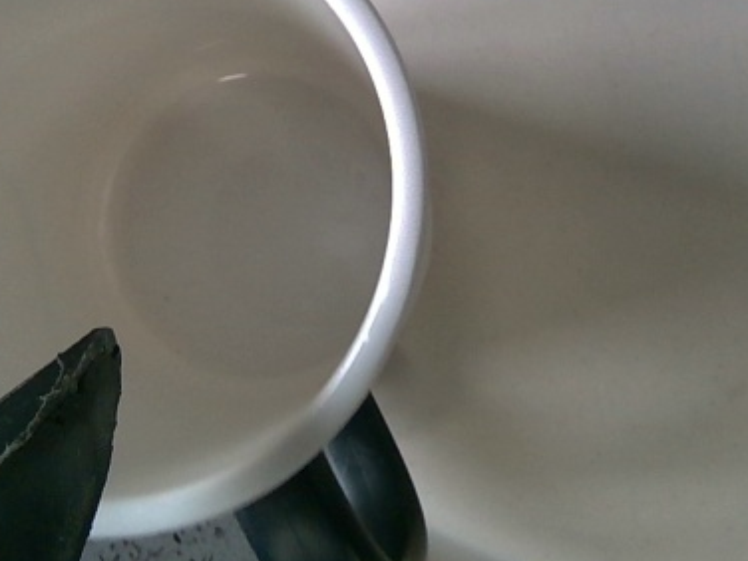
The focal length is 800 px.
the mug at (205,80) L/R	left
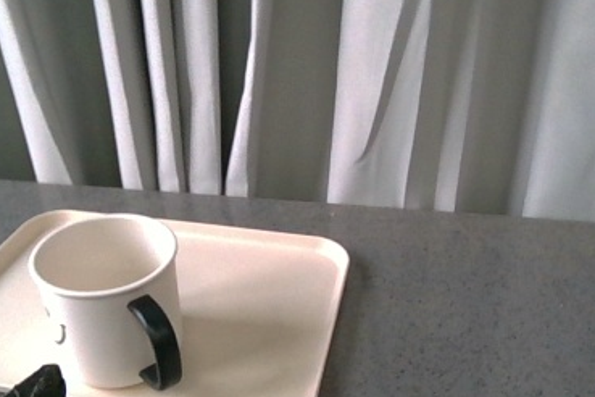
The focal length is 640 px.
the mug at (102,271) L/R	left
